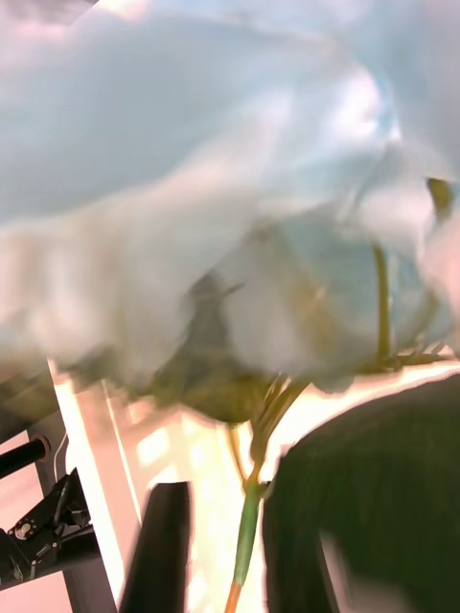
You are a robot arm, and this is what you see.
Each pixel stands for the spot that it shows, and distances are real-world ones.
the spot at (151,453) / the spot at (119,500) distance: 3.1 cm
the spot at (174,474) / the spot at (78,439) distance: 7.0 cm
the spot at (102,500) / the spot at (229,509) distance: 11.4 cm
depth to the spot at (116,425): 20.8 cm
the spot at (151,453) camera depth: 22.4 cm
